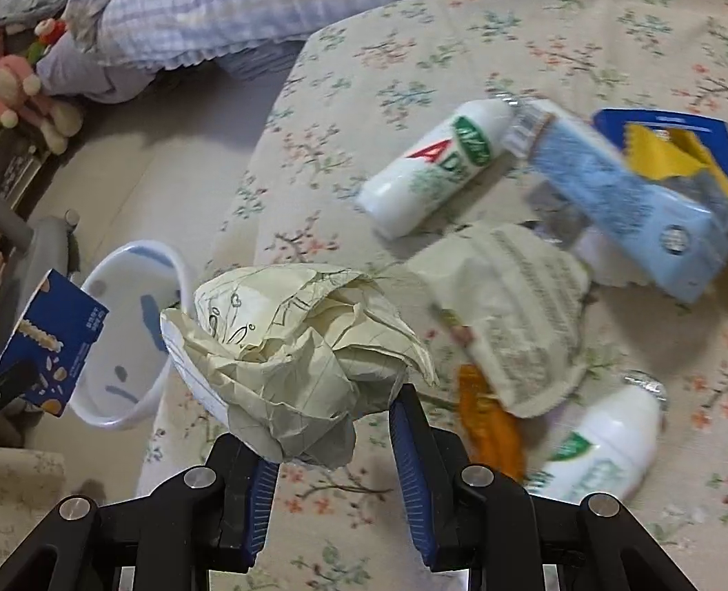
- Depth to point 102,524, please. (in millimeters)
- 61 millimeters.
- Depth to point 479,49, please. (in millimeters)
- 287 millimeters.
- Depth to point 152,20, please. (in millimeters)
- 618 millimeters.
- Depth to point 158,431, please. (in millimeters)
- 273 millimeters.
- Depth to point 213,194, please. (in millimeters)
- 841 millimeters.
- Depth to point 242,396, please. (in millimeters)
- 87 millimeters.
